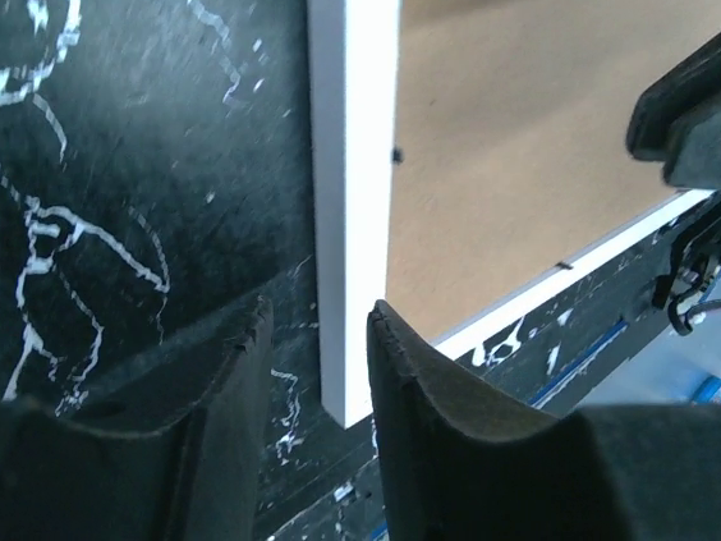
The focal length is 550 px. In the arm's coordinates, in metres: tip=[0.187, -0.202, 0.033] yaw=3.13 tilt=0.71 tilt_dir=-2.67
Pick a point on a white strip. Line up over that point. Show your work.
White strip: at (549, 285)
Where the gripper would land: (277, 271)
Error right in the image ≈ 0.138 m
Error up in the image ≈ -0.060 m
Image right, in the arm's axes = (cos(yaw), sin(yaw)) = (cos(3.13), sin(3.13)) = (-1.000, 0.012)
Image up, in the arm's axes = (-sin(yaw), cos(yaw)) = (-0.012, -1.000)
Move = error right × image right + error up × image up = 0.138 × (-1.000, 0.012) + (-0.060) × (-0.012, -1.000) = (-0.137, 0.062) m
Goal = tip + move = (0.187, -0.202) + (-0.137, 0.062) = (0.050, -0.140) m
Length of the move = √((-0.137)² + 0.062²) = 0.150 m
Already lined up (within 0.02 m)? 0.150 ≥ 0.02, so no
